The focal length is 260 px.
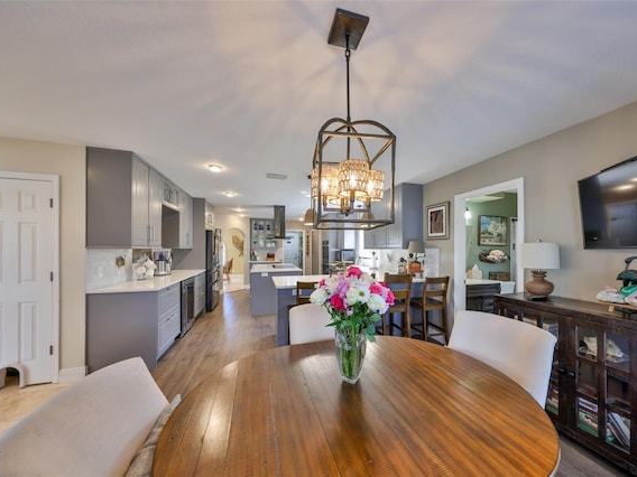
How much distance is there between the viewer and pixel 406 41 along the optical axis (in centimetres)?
136

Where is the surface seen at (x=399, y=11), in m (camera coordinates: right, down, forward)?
(0.38, -1.04, 1.19)

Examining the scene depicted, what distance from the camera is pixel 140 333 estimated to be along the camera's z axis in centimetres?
300

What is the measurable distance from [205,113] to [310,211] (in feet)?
6.63

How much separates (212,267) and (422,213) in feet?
14.8

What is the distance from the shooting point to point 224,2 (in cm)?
118

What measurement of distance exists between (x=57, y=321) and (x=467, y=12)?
4135 mm

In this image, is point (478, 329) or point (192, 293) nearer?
point (478, 329)

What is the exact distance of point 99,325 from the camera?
2894 millimetres

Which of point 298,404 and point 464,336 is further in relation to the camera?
point 464,336

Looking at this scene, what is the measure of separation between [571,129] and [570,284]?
1.36 meters

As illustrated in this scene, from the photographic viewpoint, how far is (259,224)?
8.93 metres

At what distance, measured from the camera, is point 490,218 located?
466 cm

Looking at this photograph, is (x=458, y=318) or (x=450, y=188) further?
(x=450, y=188)

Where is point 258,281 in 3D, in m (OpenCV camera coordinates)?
(-1.18, 0.86, 5.26)

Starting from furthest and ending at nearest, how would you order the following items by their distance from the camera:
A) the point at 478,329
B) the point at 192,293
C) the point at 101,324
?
1. the point at 192,293
2. the point at 101,324
3. the point at 478,329

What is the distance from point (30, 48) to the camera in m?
1.50

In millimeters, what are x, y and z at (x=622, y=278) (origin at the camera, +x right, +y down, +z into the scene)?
(2094, 273, 1711)

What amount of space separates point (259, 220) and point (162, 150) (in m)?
5.92

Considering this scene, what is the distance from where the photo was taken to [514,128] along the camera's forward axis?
2.28m

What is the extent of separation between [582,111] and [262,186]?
4.07 m

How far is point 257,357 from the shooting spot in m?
1.47

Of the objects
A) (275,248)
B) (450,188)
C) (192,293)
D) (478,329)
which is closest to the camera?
(478,329)
